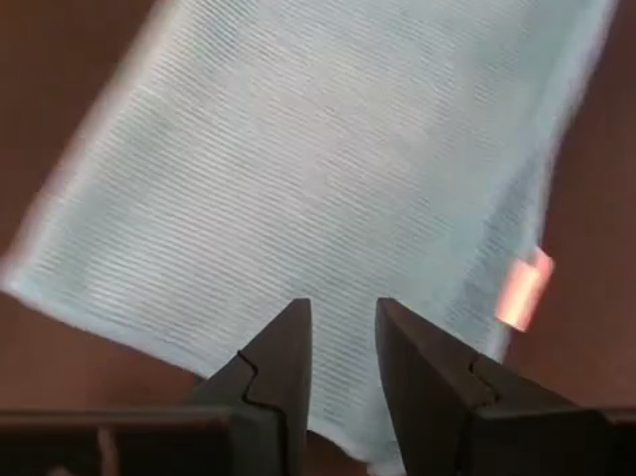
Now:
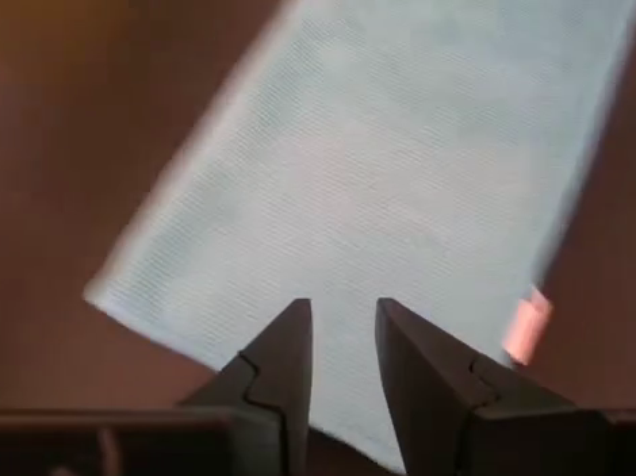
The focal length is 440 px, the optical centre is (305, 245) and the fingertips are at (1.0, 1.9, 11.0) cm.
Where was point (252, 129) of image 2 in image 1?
[195, 56]
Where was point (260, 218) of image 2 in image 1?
[210, 170]
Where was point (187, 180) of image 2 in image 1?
[115, 126]
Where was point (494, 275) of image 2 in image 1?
[487, 231]
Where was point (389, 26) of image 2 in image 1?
out of view
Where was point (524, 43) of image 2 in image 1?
out of view
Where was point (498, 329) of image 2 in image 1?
[492, 294]
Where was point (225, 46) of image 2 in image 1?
out of view
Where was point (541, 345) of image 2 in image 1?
[541, 307]
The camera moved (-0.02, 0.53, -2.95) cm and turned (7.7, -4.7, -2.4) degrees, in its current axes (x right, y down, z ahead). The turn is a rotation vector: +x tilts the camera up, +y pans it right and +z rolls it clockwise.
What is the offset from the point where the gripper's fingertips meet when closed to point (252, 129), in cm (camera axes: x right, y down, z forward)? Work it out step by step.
In image 1: (195, 56)
Lens distortion: small
Without the rotation = (195, 56) rotated by (-7.7, 4.7, 2.4) degrees = (243, 122)
Parallax in x = 243 - 252 = -9 px, too small to triangulate
Depth by eye ≈ 18.7 cm
Right of the camera = (x - centre x) · depth / focal length = (252 - 305) · 18.7 / 440 = -2.3 cm
Down from the camera = (y - centre y) · depth / focal length = (129 - 245) · 18.7 / 440 = -4.9 cm
Offset = (right, down, depth) - fingertips = (-2.3, -4.9, 18.7) - (1.0, 1.9, 11.0) = (-3.3, -6.8, 7.7) cm
Between the fingers? no
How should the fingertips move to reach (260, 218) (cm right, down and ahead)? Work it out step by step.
In image 1: (210, 170)
Lens distortion: small
Without the rotation = (210, 170) rotated by (-7.7, 4.7, 2.4) degrees = (250, 227)
Parallax in x = 250 - 260 = -10 px
Pixels from centre = 250 - 305 = -55 px
Depth = (focal length · move right - pixels from centre · move ahead) / parallax = (440 · (-0.02) - (-55) · (-2.95)) / (-10) = (-8.8 - 162.25) / (-10) = -171.05 / (-10) = 17.1 cm
Right of the camera = (x - centre x) · depth / focal length = (260 - 305) · 17.1 / 440 = -1.7 cm
Down from the camera = (y - centre y) · depth / focal length = (218 - 245) · 17.1 / 440 = -1.0 cm
Offset = (right, down, depth) - fingertips = (-1.7, -1.0, 17.1) - (1.0, 1.9, 11.0) = (-2.7, -2.9, 6.1) cm
Between the fingers? no
